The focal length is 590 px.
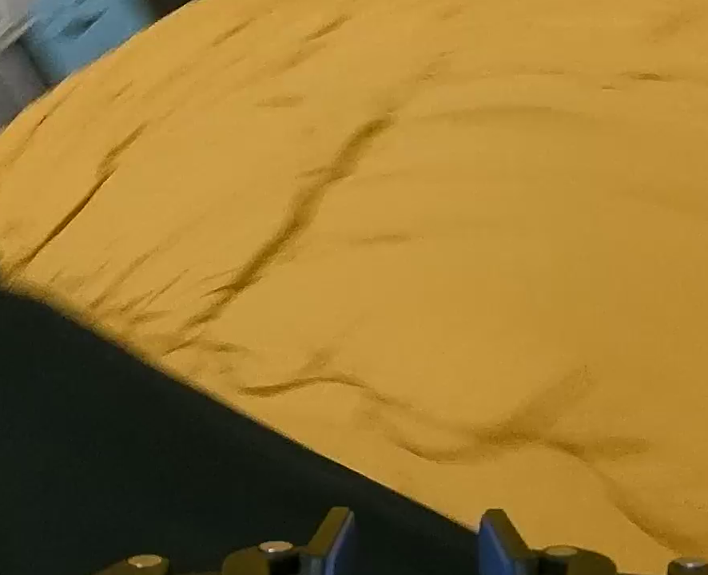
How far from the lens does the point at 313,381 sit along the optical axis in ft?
1.023

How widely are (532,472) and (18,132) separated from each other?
3.394 ft

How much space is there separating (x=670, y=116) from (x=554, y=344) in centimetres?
23.2

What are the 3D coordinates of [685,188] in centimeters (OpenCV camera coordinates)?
(19.4, -6.6, 31.3)

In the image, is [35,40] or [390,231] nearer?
[390,231]

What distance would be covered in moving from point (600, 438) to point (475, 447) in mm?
53

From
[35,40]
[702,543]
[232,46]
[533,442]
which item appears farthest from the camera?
[35,40]

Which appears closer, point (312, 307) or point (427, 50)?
point (312, 307)

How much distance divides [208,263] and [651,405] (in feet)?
1.060

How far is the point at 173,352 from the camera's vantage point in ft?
1.240

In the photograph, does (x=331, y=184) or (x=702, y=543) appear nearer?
(x=702, y=543)

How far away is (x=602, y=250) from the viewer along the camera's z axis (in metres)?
0.299

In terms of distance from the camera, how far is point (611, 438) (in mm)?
219

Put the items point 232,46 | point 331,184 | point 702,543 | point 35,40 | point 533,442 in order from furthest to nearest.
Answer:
point 35,40 → point 232,46 → point 331,184 → point 533,442 → point 702,543

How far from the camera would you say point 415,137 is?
18.35 inches

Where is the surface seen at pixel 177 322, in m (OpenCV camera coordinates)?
(-0.122, 0.021, 0.400)

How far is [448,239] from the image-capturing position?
353mm

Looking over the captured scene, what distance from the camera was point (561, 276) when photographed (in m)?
0.296

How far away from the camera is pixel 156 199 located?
556mm

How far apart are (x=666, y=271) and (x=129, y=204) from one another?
498mm

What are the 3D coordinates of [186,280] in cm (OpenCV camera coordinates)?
(-12.4, -0.7, 43.1)

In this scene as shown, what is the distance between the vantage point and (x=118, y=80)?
929 mm

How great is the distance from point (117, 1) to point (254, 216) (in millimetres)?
1990
